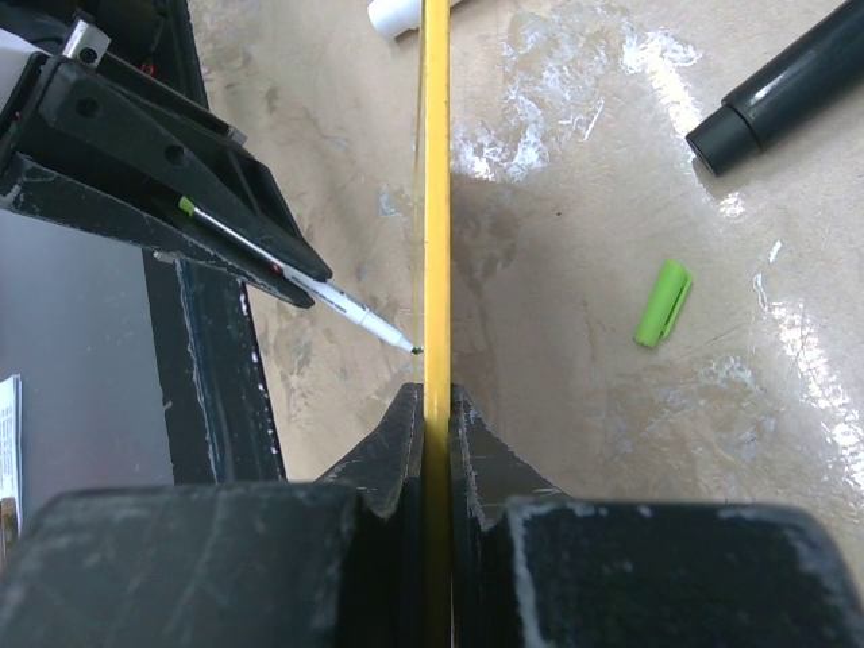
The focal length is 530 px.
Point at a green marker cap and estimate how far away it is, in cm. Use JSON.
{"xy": [662, 303], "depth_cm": 25.0}
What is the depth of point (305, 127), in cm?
40.1
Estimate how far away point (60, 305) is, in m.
0.546
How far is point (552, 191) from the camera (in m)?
0.294
